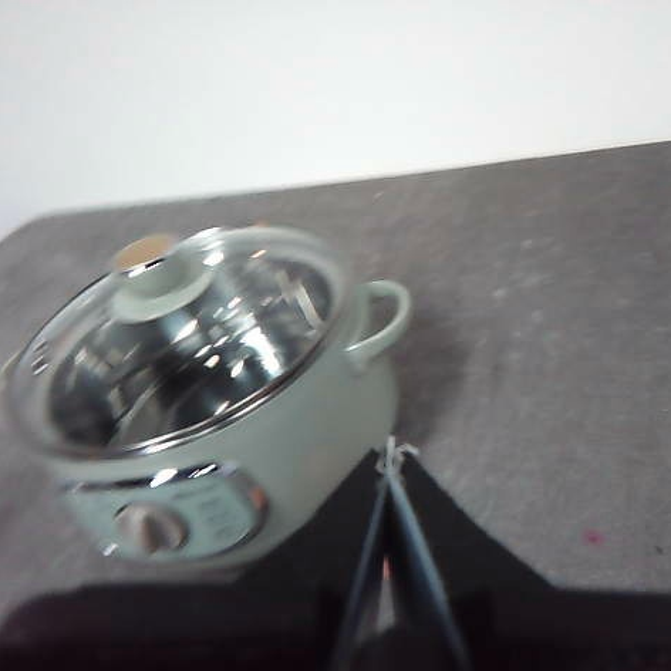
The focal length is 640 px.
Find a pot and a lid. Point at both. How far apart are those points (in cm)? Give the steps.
Pot: pixel (205, 391), depth ≈ 53.4 cm
Lid: pixel (199, 326), depth ≈ 51.8 cm
Gap in the image plane ≈ 5.4 cm
Depth gap = 53.4 - 51.8 = 1.6 cm
Distance = √(gap in the image plane² + depth gap²) = √(5.4² + 1.6²) = 5.6 cm
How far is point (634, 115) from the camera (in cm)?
72.9
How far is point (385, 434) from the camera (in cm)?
45.3
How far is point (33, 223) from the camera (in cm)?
103.4
